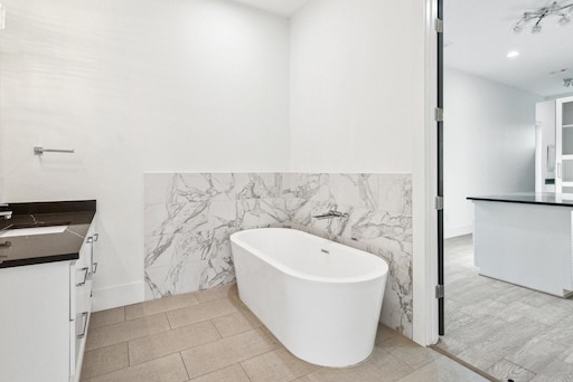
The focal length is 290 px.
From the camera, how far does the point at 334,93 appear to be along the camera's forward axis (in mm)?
2777

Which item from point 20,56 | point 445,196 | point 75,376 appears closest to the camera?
point 75,376

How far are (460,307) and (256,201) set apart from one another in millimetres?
2158

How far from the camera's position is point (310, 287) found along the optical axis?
1.79 meters

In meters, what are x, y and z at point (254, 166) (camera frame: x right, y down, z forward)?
(-0.37, -0.28, 3.22)

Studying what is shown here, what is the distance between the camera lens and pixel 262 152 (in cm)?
327

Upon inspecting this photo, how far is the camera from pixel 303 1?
3019 millimetres

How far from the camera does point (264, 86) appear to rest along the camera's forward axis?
10.7 ft

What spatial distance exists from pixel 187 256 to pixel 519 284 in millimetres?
3461

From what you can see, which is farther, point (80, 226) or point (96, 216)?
point (96, 216)

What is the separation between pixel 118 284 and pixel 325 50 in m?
2.98

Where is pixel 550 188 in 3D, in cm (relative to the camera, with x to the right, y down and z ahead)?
(507, -8, 573)

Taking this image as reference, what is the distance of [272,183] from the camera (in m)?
3.34

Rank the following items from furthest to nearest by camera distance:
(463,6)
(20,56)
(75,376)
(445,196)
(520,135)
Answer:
1. (520,135)
2. (445,196)
3. (463,6)
4. (20,56)
5. (75,376)

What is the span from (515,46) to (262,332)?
16.4 feet

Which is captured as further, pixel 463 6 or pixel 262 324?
pixel 463 6

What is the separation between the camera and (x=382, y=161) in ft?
7.58

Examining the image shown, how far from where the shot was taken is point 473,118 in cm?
534

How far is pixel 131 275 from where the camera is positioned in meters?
2.61

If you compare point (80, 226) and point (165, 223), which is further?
point (165, 223)

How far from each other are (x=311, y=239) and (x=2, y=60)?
2.91 metres

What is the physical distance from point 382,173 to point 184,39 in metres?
2.29

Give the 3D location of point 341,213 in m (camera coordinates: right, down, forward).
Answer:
(0.51, 0.20, 2.69)
